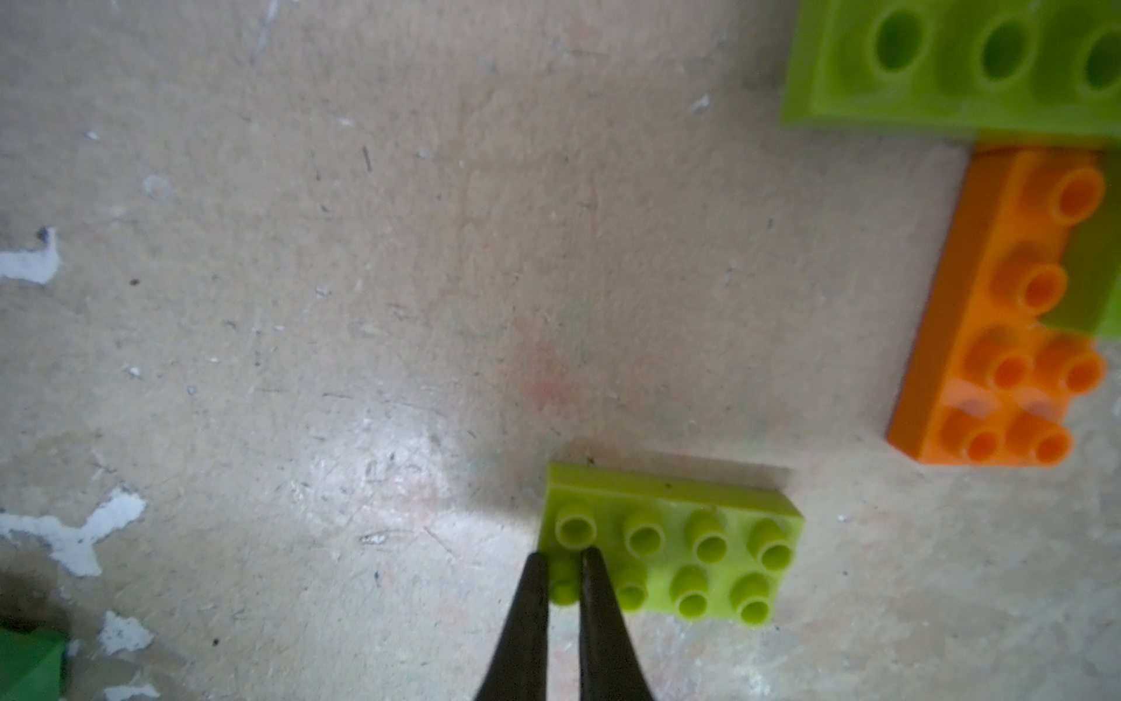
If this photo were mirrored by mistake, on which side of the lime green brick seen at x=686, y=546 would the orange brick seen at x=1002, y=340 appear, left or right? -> left
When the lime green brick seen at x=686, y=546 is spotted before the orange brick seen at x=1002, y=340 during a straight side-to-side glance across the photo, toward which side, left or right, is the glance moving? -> right
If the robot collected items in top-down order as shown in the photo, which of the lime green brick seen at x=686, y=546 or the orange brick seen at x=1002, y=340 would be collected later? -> the lime green brick
